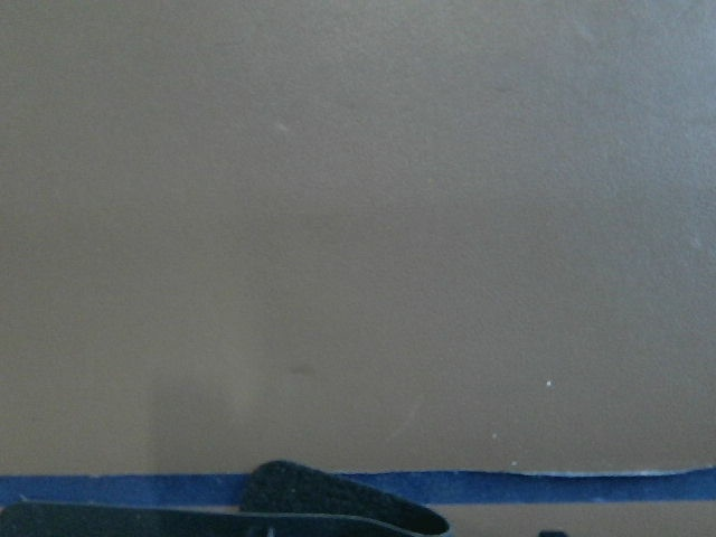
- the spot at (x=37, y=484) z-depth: 162 mm
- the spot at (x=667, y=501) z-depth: 147 mm
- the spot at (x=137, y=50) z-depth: 159 mm
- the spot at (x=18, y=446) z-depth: 163 mm
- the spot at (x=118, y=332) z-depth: 160 mm
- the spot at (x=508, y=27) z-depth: 150 mm
